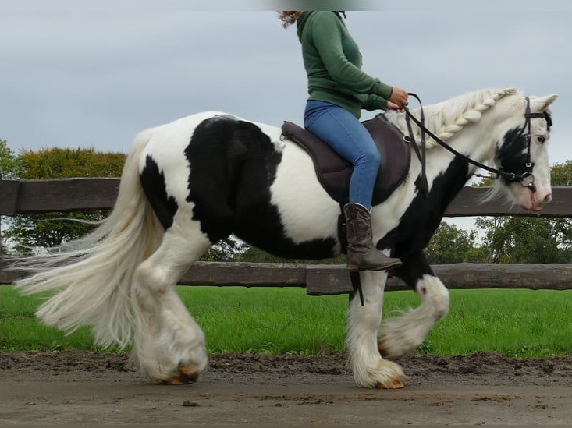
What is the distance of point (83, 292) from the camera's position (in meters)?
5.36

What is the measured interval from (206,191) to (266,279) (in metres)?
2.16

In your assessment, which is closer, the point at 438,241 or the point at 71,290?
the point at 71,290

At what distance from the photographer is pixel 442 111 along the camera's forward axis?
18.4 ft

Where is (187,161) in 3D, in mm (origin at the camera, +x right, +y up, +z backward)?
(-685, 364, -5177)

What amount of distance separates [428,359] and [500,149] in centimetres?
204

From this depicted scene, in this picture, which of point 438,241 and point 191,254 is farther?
point 438,241

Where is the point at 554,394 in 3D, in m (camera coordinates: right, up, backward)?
(1.75, -1.18, -4.83)

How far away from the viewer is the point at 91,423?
12.2ft

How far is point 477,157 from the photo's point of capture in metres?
5.59

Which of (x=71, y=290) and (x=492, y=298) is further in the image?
(x=492, y=298)

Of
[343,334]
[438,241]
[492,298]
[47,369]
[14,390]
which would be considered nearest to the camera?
[14,390]

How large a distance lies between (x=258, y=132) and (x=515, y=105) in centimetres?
194

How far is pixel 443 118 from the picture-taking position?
18.3 ft

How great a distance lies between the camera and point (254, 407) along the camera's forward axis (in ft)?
13.9

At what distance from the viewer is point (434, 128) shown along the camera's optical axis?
5.55 meters

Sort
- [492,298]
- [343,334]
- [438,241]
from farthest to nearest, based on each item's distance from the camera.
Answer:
[438,241]
[492,298]
[343,334]

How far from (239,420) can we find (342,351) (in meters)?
3.12

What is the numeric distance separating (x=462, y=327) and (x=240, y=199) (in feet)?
12.6

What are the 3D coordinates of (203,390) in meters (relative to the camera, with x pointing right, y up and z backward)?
(-0.55, -1.18, -4.97)

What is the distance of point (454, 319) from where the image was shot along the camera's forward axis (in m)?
8.89

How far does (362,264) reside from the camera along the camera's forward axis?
497 centimetres

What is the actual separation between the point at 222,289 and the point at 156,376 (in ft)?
54.2
